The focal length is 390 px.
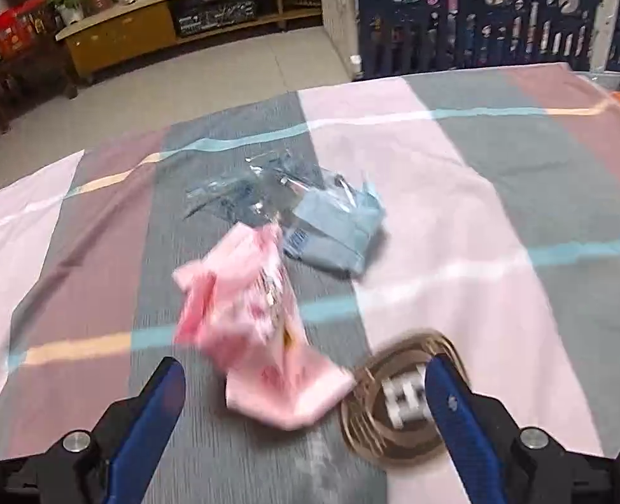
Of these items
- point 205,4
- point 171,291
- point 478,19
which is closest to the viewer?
point 171,291

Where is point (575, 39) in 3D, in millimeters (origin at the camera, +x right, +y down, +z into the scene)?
(1162, -938, 1234)

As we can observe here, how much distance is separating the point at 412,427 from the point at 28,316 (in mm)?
302

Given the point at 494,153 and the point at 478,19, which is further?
the point at 478,19

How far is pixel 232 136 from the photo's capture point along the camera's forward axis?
0.388 metres

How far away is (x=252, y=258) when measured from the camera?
21.7cm

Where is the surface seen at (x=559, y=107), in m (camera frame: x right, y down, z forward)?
(0.304, -0.178, 0.384)

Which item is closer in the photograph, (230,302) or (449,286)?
(230,302)

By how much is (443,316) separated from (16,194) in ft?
1.608

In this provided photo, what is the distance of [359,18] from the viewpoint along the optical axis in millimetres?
1199

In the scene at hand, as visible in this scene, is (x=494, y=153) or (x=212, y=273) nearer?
(x=212, y=273)

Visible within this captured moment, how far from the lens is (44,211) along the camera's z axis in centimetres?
35.4

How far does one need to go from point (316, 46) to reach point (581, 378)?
193.4 cm

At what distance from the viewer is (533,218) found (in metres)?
0.274

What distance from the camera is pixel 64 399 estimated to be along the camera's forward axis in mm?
217

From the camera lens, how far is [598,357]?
19.5cm

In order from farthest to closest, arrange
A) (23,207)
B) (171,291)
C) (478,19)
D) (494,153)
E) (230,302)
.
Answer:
(478,19) → (23,207) → (494,153) → (171,291) → (230,302)

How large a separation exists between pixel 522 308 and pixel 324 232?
0.142 m

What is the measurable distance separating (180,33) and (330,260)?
209.2cm

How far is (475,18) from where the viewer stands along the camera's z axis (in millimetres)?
1195

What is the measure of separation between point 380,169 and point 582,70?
1.759 meters

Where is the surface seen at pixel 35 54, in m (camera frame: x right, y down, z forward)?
(-1.523, -1.109, 1.581)

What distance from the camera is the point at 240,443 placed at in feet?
0.640
